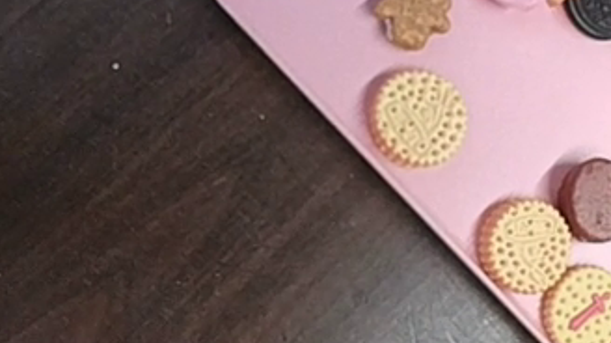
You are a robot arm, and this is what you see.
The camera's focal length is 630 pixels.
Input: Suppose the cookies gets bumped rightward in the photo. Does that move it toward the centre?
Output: no
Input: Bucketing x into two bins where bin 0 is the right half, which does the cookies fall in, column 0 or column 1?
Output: column 0
